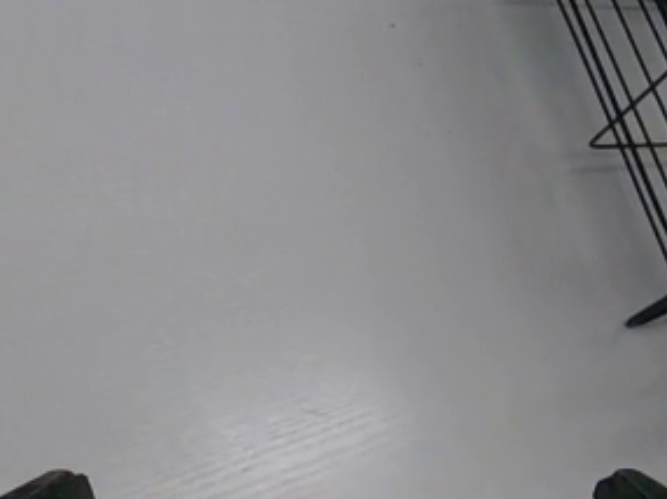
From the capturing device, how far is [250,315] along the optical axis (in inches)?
15.82

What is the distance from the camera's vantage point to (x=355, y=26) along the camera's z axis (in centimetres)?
50.9

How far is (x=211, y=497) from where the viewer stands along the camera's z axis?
35.7cm

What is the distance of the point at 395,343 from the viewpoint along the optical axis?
42.6 centimetres

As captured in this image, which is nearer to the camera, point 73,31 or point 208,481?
point 208,481

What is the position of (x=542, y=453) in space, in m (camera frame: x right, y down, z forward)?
(0.102, 0.099, 0.431)

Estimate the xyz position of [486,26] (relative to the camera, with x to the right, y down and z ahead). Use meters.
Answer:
(0.090, -0.129, 0.553)

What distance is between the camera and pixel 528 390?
445 millimetres

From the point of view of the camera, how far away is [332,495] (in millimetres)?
378

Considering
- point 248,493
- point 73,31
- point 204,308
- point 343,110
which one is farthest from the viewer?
point 343,110

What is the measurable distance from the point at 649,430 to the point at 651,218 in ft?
0.429

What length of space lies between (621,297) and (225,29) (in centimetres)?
25.3

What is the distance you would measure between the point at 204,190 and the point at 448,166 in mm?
139

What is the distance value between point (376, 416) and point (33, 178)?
0.177 m

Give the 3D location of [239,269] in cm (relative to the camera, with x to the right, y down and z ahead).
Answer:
(-4.2, 1.0, 41.1)

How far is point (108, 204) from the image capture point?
15.71 inches

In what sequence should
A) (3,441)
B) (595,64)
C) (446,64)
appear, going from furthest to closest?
(595,64) > (446,64) > (3,441)

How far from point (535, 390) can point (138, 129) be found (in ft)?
0.738

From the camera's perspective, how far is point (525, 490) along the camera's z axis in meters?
0.418

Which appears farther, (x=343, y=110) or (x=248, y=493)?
(x=343, y=110)

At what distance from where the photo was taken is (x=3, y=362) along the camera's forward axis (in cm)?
35.0

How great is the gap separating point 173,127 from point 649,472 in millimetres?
291

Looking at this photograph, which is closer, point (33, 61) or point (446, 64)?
point (33, 61)
